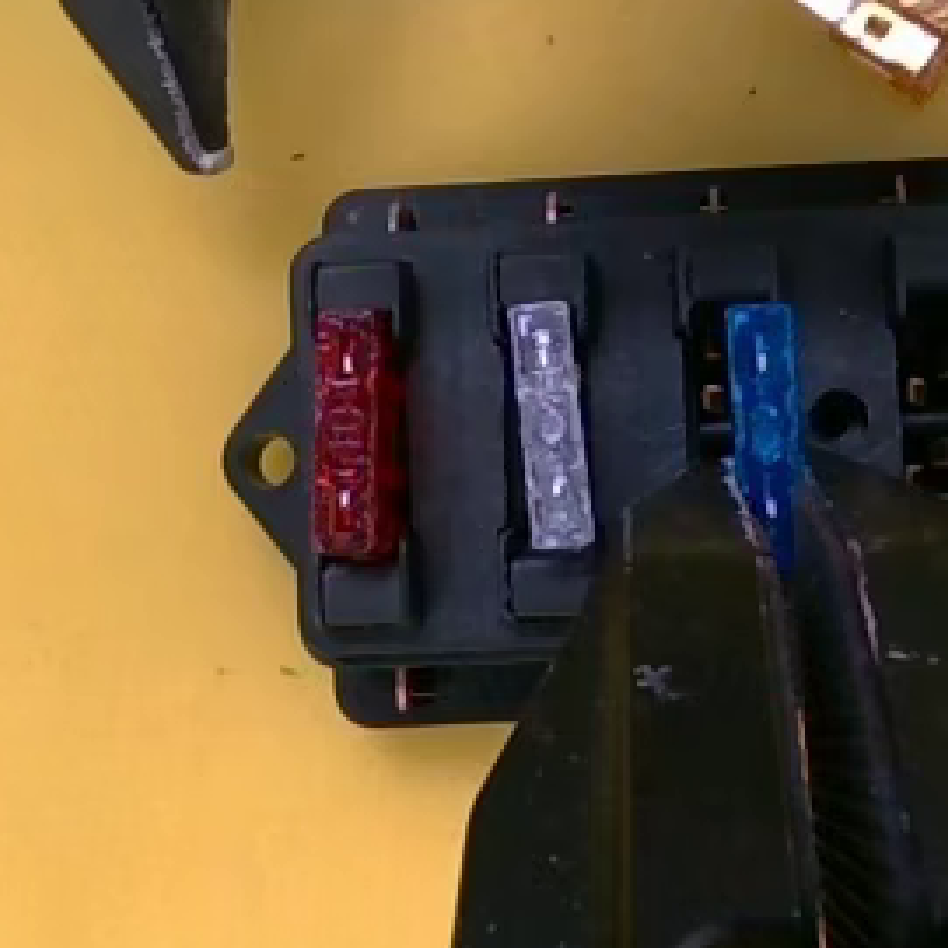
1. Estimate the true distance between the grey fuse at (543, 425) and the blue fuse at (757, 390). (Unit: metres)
I'd say 0.017 m.
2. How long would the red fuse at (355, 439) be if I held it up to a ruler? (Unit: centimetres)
Around 1.9 cm long.
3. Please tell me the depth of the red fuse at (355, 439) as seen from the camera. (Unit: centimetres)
That's 10.6 cm.
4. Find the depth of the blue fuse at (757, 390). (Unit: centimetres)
Depth: 10.2 cm.
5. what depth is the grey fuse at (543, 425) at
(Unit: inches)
About 4.2 in.
